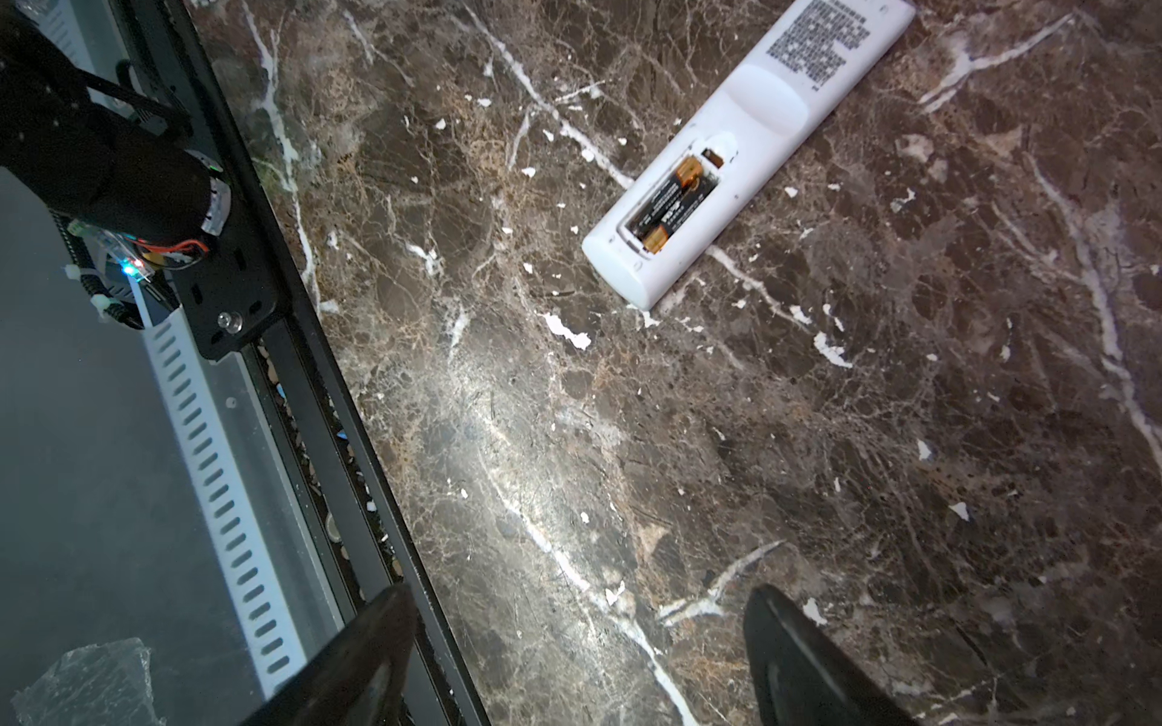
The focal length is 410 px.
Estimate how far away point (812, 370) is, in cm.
20.3
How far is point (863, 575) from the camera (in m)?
0.191
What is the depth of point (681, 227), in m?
0.202
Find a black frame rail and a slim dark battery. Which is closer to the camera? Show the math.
Black frame rail: pixel (442, 699), depth ≈ 22.9 cm
Slim dark battery: pixel (687, 172), depth ≈ 20.4 cm
Compare the depths: 20.4 < 22.9
Closer to the camera: slim dark battery
